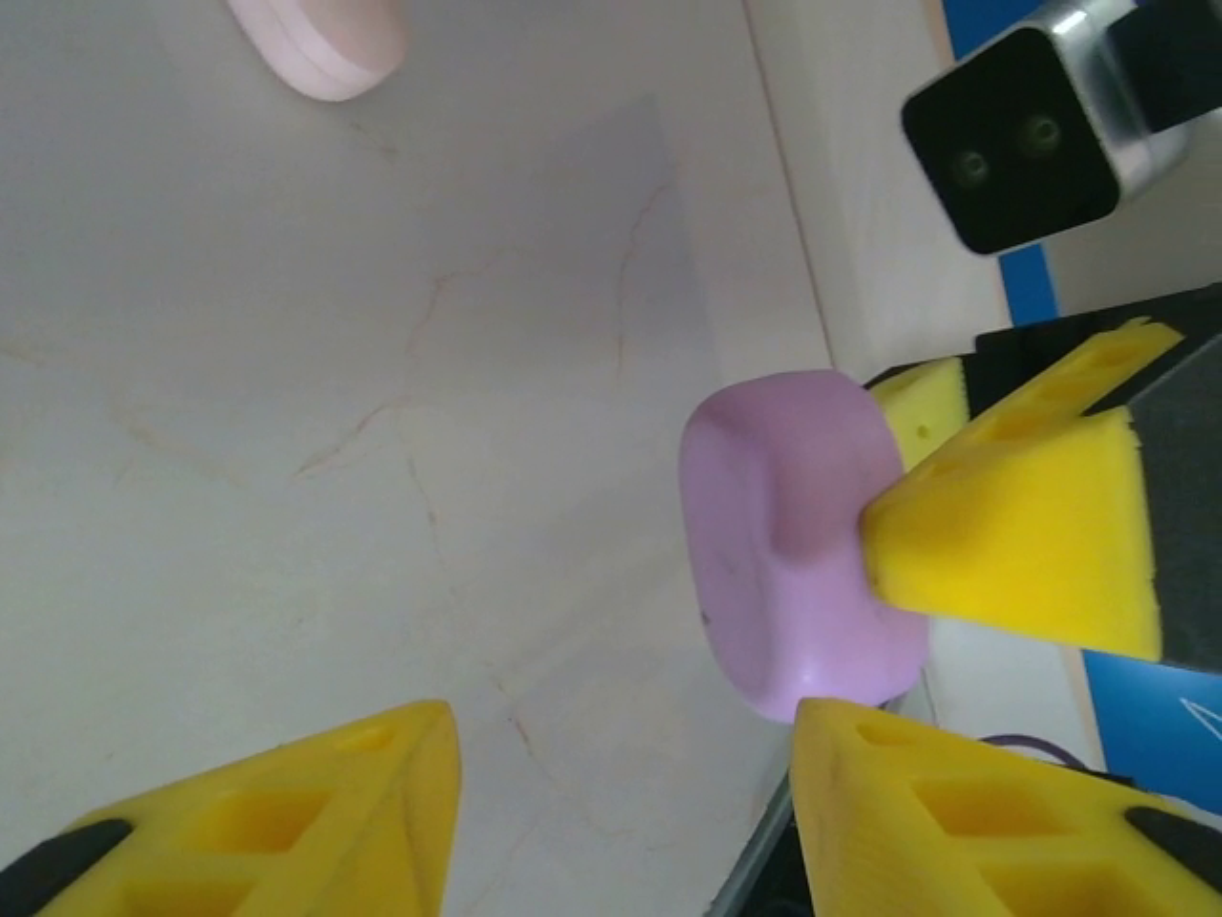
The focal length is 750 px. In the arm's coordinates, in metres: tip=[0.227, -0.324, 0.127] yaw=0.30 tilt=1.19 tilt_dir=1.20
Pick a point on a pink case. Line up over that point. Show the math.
Pink case: pixel (325, 42)
Spot straight below the gripper: (164, 741)
Error right in the picture ≈ -0.007 m (as if seen from straight overhead; perspective puts the point's pixel right of the landing spot)
Error up in the picture ≈ 0.166 m
Picture right, in the arm's axes = (cos(yaw), sin(yaw)) = (cos(0.30), sin(0.30)) = (0.955, 0.296)
Picture up, in the arm's axes = (-sin(yaw), cos(yaw)) = (-0.296, 0.955)
Move = error right × picture right + error up × picture up = -0.007 × (0.955, 0.296) + 0.166 × (-0.296, 0.955) = (-0.056, 0.156) m
New position = tip + move = (0.227, -0.324) + (-0.056, 0.156) = (0.171, -0.168) m
Distance to move = √((-0.056)² + 0.156²) = 0.166 m
Lined up to begin with (within 0.02 m)? 0.166 ≥ 0.02, so no
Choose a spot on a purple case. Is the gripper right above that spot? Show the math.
Purple case: pixel (795, 545)
Spot straight below the gripper: (164, 741)
Error right in the picture ≈ 0.023 m
Error up in the picture ≈ 0.026 m
Picture right, in the arm's axes = (cos(yaw), sin(yaw)) = (cos(0.30), sin(0.30)) = (0.955, 0.296)
Picture up, in the arm's axes = (-sin(yaw), cos(yaw)) = (-0.296, 0.955)
Move = error right × picture right + error up × picture up = 0.023 × (0.955, 0.296) + 0.026 × (-0.296, 0.955) = (0.014, 0.032) m
New position = tip + move = (0.227, -0.324) + (0.014, 0.032) = (0.241, -0.292) m
Distance to move = √(0.014² + 0.032²) = 0.035 m
Lined up (within 0.02 m)? 0.035 ≥ 0.02, so no
